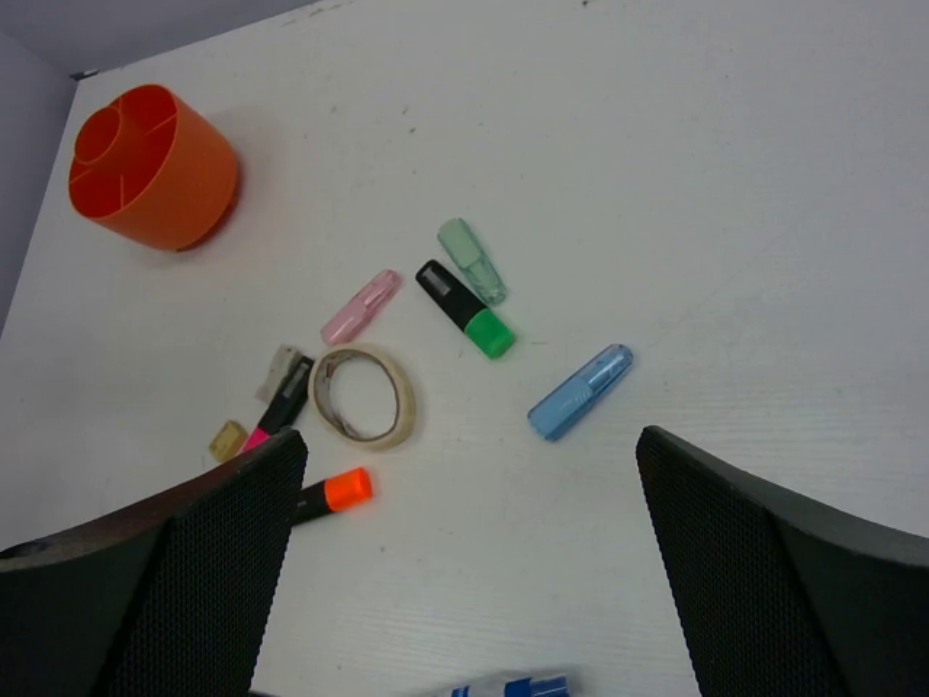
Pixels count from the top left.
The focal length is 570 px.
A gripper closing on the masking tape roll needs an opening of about 78 mm.
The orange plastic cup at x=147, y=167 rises 98 mm from the table.
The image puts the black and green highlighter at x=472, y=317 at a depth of 439 mm.
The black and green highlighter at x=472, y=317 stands 16 mm high.
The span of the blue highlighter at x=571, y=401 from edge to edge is 26 mm.
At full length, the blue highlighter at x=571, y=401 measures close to 84 mm.
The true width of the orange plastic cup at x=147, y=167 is 166 mm.
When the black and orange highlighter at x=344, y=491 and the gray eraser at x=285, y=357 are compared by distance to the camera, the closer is the black and orange highlighter.
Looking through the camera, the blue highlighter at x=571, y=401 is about 393 mm away.
